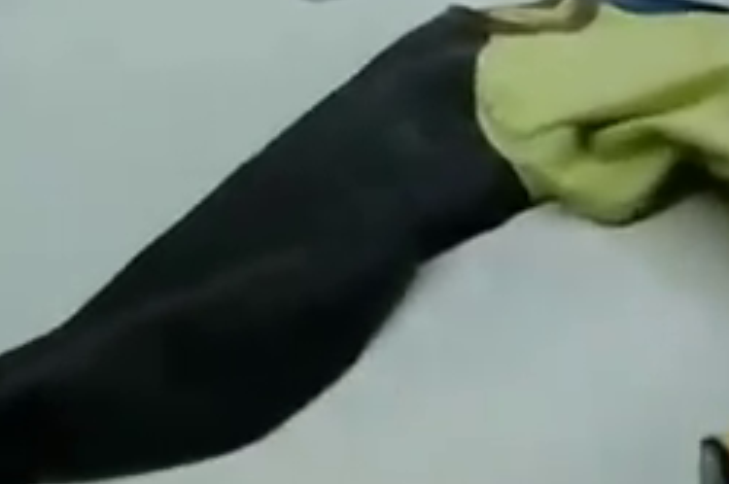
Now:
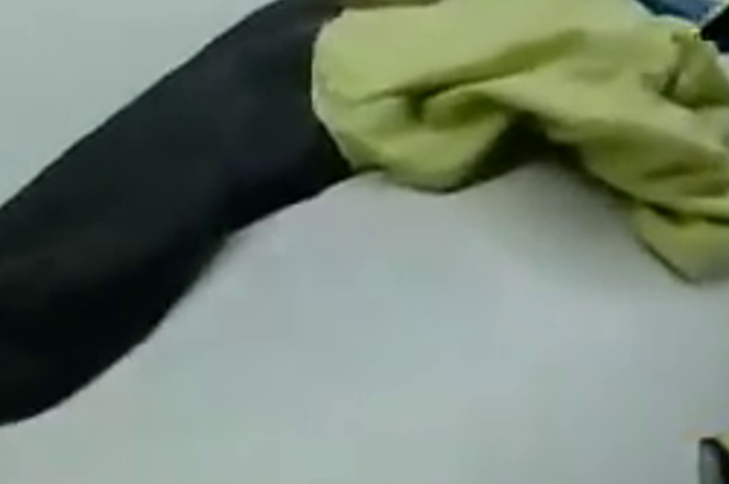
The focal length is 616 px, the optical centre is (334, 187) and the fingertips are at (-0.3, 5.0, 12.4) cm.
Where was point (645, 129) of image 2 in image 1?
out of view
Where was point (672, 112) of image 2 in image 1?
out of view
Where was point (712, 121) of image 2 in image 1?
out of view
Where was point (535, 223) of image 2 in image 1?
[699, 255]
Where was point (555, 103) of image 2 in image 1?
[719, 139]
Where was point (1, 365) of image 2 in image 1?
[189, 398]
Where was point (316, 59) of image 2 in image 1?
[479, 87]
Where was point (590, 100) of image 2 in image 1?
out of view
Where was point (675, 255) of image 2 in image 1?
out of view
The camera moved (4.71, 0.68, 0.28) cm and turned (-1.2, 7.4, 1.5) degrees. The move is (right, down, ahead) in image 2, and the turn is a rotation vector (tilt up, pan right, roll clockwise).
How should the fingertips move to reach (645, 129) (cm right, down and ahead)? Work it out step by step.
Same point in image 1: out of view, so can't triangulate
Depth by eye ≈ 23.9 cm
Right of the camera ≈ 13.3 cm
Down from the camera ≈ -2.5 cm
Offset = (right, down, depth) - fingertips = (13.3, -2.5, 23.9) - (-0.3, 5.0, 12.4) = (13.6, -7.5, 11.5) cm
Between the fingers? no
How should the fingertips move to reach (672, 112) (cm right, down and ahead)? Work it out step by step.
Same point in image 1: out of view, so can't triangulate
Depth by eye ≈ 25.0 cm
Right of the camera ≈ 15.4 cm
Down from the camera ≈ -3.4 cm
Offset = (right, down, depth) - fingertips = (15.4, -3.4, 25.0) - (-0.3, 5.0, 12.4) = (15.7, -8.4, 12.6) cm
Between the fingers? no
